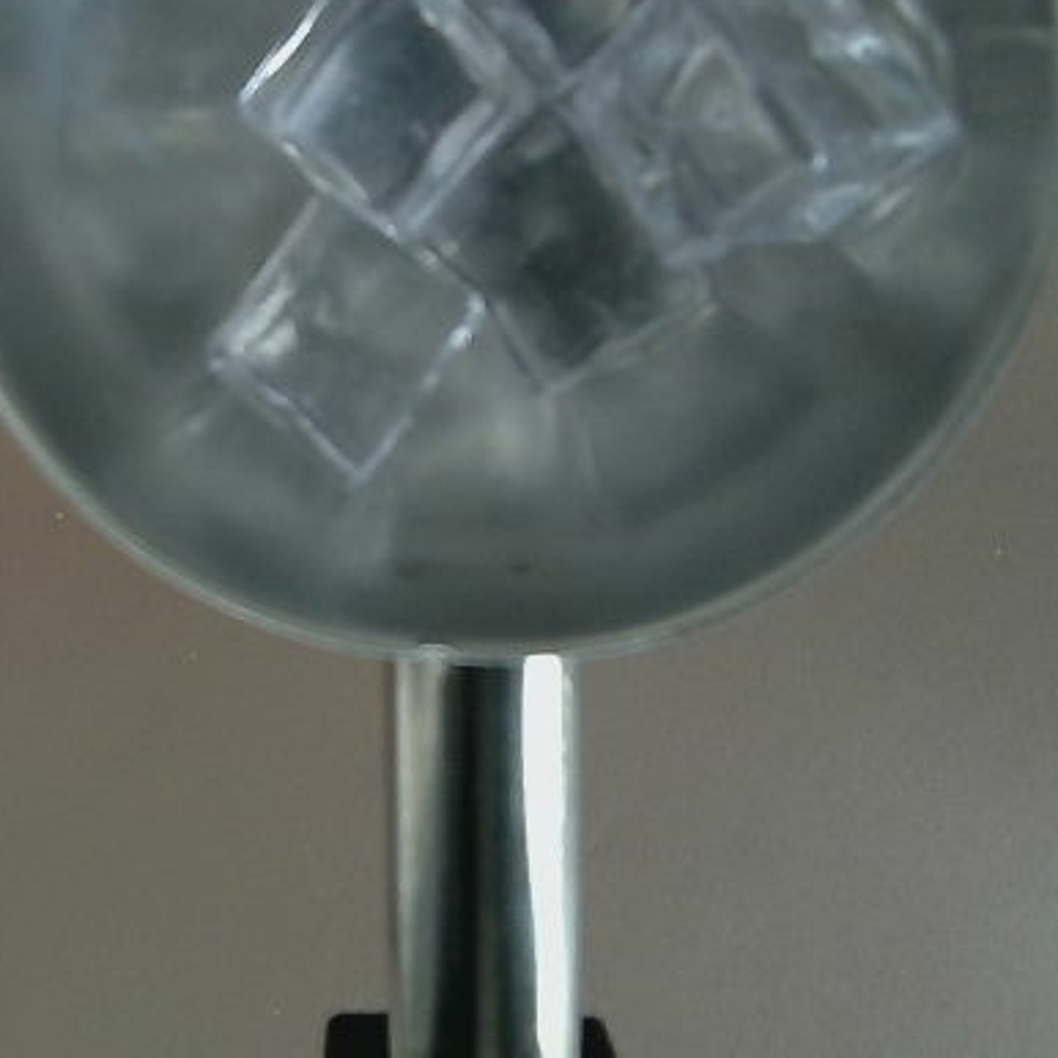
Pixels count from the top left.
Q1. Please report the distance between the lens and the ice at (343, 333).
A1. 4.2in, roughly.

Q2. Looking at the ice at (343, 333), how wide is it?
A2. Maybe 0.7in.

